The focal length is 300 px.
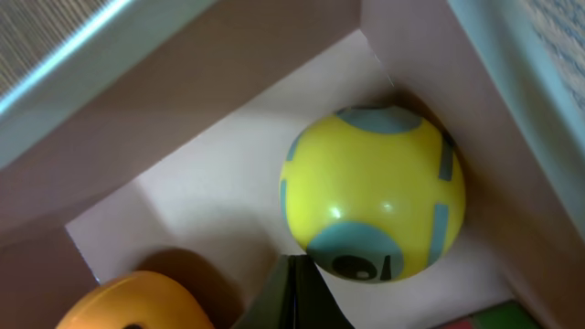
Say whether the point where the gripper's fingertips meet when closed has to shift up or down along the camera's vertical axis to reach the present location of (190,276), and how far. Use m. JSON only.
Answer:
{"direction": "down", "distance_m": 0.025}

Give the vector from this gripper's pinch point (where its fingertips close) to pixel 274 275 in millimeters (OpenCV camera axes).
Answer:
(-4, -6, -18)

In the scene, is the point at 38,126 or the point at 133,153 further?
the point at 133,153

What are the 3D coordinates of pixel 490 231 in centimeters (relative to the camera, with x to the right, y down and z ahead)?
(8.1, 2.8, 11.9)

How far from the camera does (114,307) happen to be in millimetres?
110

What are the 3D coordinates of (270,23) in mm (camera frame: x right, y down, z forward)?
(-5, -35, 73)

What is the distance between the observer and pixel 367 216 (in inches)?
3.01

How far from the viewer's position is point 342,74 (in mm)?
126

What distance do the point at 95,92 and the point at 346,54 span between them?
96 mm

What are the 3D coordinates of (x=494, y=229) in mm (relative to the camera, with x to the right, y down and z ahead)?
(76, 25, 109)

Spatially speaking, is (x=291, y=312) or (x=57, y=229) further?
(x=57, y=229)

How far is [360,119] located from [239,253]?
9.6 cm

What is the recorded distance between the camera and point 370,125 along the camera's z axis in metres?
0.083

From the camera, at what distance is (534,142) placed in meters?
0.044

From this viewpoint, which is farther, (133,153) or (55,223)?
(55,223)

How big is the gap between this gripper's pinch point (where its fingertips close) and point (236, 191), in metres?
0.059

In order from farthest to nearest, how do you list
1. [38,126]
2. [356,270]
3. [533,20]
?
1. [533,20]
2. [356,270]
3. [38,126]

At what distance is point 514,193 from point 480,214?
0.061 meters

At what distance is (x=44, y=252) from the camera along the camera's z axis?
0.152m

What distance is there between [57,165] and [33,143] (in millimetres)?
22

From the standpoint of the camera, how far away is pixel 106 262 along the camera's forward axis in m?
0.165

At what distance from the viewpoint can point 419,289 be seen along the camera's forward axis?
0.431 ft

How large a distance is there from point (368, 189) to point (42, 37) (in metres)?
0.184

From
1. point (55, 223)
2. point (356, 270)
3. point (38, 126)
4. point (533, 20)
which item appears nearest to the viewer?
point (38, 126)

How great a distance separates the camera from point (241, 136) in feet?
0.454

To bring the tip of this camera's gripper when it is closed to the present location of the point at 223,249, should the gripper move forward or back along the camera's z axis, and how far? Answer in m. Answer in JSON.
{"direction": "forward", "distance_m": 0.054}

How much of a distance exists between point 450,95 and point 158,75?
0.066m
